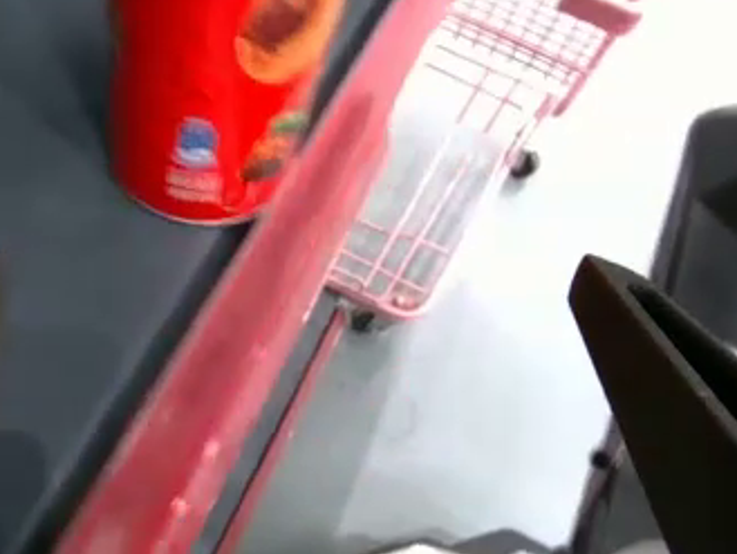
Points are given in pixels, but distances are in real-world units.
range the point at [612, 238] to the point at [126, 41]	1.5 meters
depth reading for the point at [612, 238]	1.6 meters
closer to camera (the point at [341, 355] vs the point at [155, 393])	The point at [155, 393]
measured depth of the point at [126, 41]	0.2 meters
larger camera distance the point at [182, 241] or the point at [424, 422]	The point at [424, 422]
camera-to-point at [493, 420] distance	1.3 meters
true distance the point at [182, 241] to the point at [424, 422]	1.1 meters
